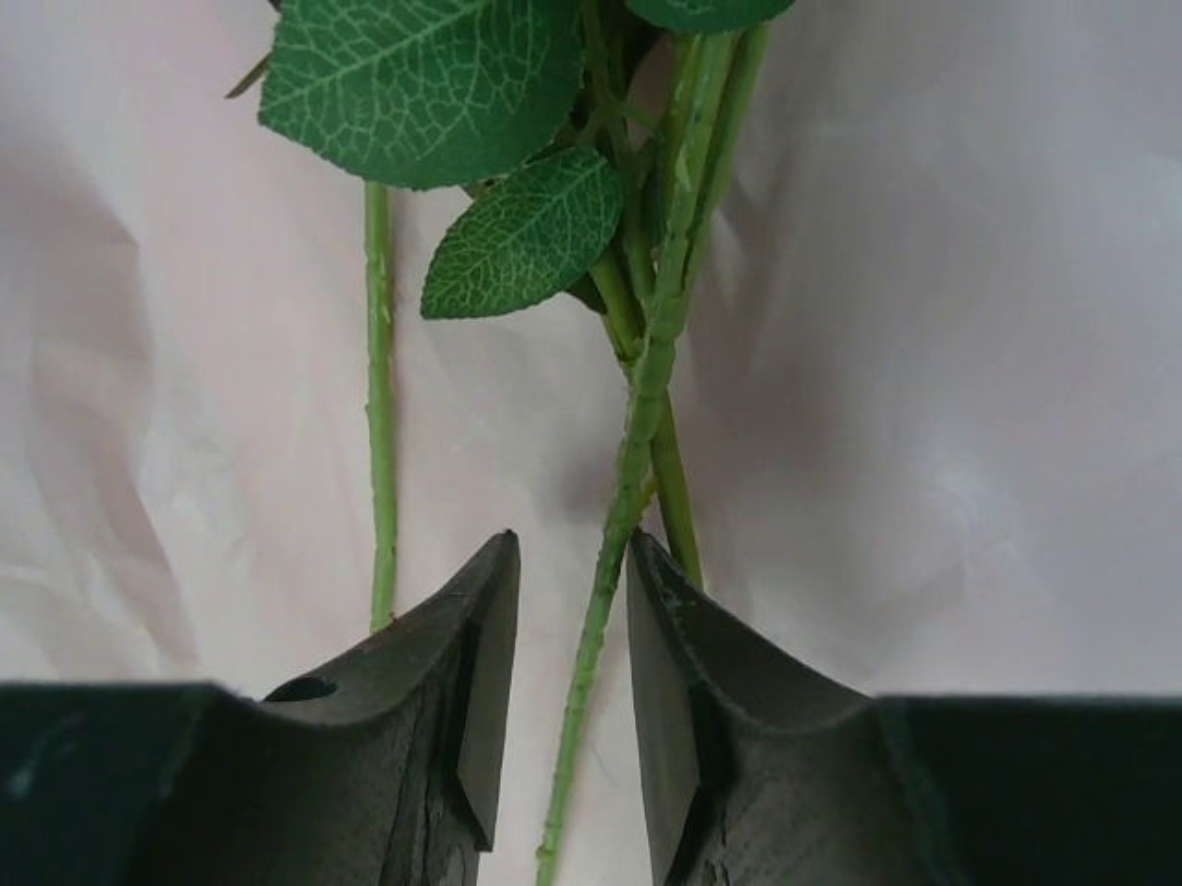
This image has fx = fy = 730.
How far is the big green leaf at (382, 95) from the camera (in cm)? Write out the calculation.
True size ≈ 3.6 cm
Edge pixels: (263, 95), (575, 95)
Size in pixels = 575 - 263 = 312 px
Distance from the camera = focal length · true size / size in pixels = 730 · 3.6 / 312 = 8.4 cm
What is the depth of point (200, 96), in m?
0.161
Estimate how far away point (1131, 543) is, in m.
0.113
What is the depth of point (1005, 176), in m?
0.103
